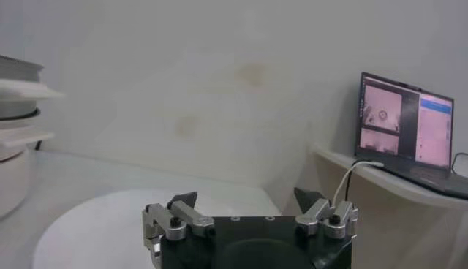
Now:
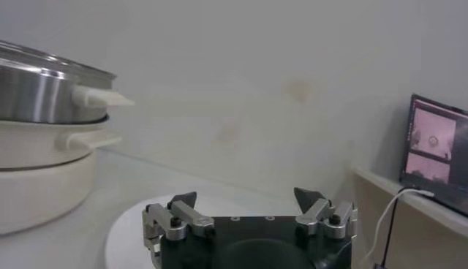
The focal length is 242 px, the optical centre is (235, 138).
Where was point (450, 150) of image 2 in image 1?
[398, 123]
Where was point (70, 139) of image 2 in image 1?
out of view
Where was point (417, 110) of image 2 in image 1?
[367, 86]
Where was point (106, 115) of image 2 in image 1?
[36, 110]
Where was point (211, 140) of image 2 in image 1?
[169, 132]
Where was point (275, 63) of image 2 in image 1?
[227, 49]
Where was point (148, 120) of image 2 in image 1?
[98, 116]
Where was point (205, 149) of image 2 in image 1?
[164, 142]
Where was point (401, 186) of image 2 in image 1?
[354, 160]
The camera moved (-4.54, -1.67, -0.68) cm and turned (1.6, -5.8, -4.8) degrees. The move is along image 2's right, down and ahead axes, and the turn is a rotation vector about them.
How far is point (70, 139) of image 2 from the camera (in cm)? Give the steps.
Match in image 1: out of view, so can't triangulate
Depth ≈ 29.9 cm
